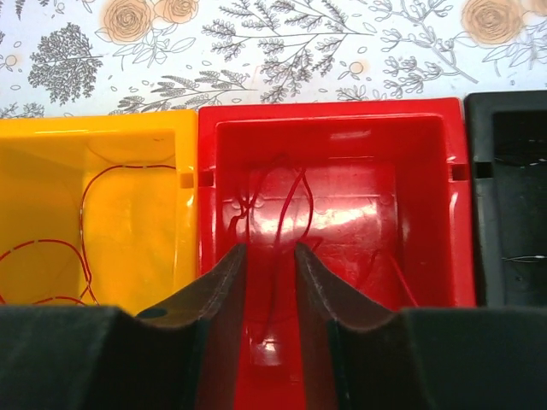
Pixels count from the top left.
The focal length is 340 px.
Which way should the camera pan to bring the floral-printed table cover at (79, 57) to the middle of the frame: right or left?
Answer: Left
Which direction, right or left, would a camera pan that heads toward the floral-printed table cover at (79, 57)?
Answer: Left
Measuring sideways from the yellow bin at (97, 190), which edge of the frame, right or left, could a ruler reach only in the longest distance?
Answer: Right
If you kept only the pixel columns with index above width / 2, would the part of the yellow bin at (97, 190) still be visible?
Answer: No
